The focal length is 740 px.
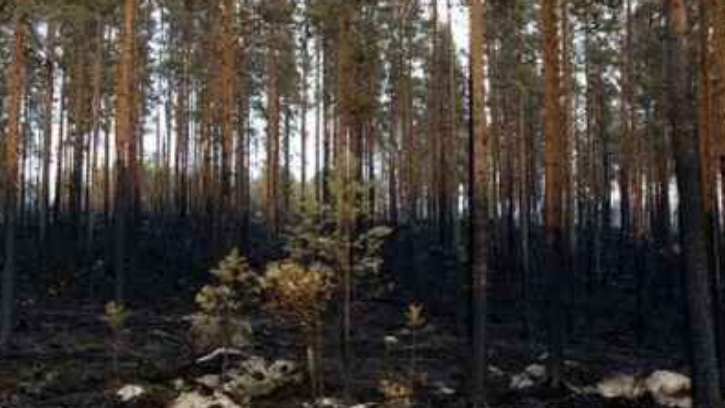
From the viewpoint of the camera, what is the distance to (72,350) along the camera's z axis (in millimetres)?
19095

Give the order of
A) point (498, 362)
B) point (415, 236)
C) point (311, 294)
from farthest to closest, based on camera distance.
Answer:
1. point (415, 236)
2. point (498, 362)
3. point (311, 294)

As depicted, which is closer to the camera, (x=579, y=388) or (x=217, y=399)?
(x=217, y=399)

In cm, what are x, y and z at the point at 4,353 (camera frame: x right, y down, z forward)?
(-860, 359, 1724)

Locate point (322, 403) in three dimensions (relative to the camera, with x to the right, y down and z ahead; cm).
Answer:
(-67, 331, 1207)

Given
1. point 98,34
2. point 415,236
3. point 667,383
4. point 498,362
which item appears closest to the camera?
point 667,383

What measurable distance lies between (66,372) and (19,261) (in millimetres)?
17586

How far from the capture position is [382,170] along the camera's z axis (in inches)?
2104

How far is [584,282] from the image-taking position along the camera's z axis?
36.3 m

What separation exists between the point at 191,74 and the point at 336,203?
86.9 feet

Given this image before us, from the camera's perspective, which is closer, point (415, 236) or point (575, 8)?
point (575, 8)

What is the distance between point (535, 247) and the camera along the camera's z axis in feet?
130

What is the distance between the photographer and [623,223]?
37.8 metres

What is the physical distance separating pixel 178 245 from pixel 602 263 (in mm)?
22799

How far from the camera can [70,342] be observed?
20.1 m

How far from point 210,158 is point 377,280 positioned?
8.89 metres

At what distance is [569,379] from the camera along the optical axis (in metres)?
17.9

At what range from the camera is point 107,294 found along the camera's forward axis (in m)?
27.2

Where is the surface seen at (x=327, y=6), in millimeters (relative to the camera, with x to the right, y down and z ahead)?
(-1064, -5863, 22439)

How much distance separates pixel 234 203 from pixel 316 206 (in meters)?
19.6

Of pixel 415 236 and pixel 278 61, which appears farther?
pixel 415 236

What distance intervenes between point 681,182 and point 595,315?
23369mm

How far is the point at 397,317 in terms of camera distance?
91.7 ft
